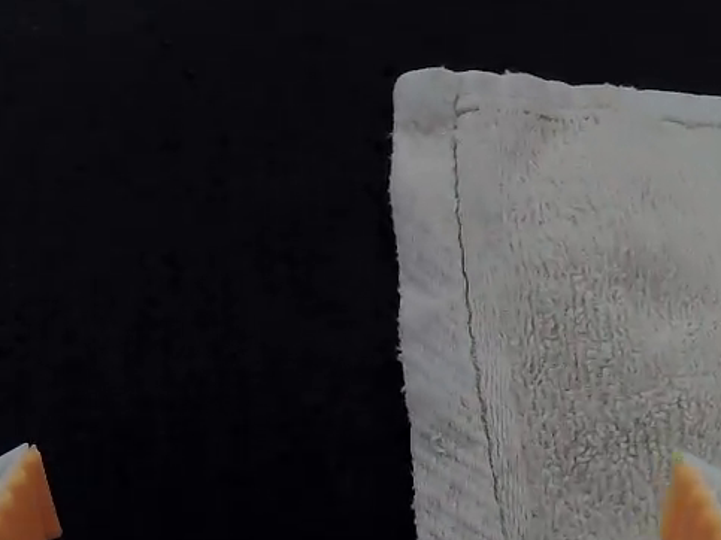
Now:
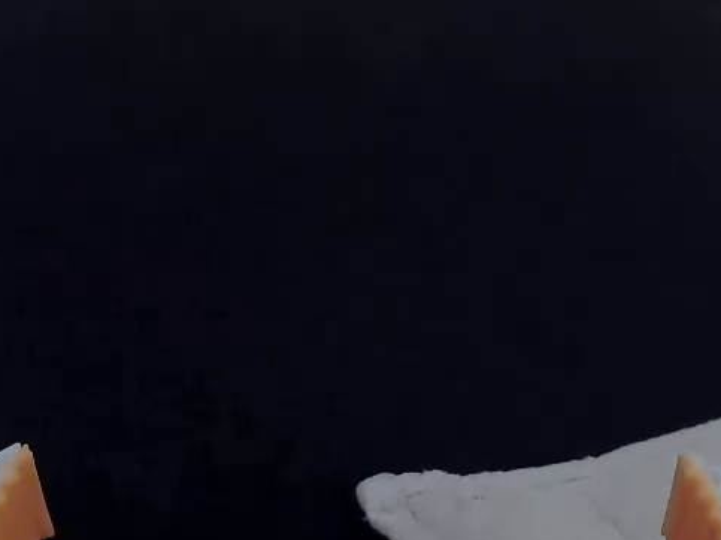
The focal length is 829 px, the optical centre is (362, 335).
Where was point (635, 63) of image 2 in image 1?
out of view
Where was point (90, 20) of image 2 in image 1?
out of view
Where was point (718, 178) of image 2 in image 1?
out of view
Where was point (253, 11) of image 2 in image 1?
out of view
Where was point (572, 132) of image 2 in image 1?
out of view
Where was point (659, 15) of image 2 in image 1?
out of view
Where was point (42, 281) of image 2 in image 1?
out of view
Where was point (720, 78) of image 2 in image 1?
out of view
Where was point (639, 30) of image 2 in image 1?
out of view
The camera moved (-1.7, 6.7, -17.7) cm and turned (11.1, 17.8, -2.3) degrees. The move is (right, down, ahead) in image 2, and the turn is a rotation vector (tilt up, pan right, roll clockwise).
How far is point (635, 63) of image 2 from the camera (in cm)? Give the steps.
In image 1: out of view, so can't triangulate
Estimated depth ≈ 49.3 cm
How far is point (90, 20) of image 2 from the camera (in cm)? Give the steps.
In image 1: out of view, so can't triangulate
Estimated depth ≈ 36.9 cm
